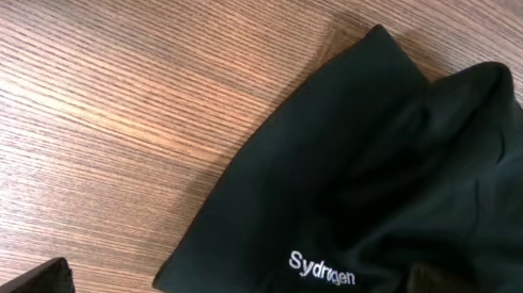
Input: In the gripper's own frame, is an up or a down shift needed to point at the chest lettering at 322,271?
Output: down
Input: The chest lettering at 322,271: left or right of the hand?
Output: right
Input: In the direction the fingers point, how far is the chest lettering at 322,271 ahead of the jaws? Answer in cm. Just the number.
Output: 10.0
